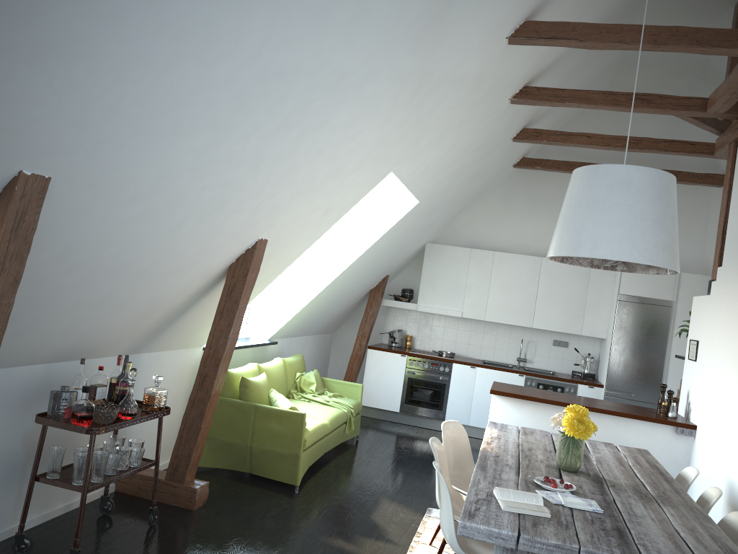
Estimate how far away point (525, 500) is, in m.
2.79
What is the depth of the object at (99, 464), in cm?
342.1
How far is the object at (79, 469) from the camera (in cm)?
334.4
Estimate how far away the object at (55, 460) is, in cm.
338.5
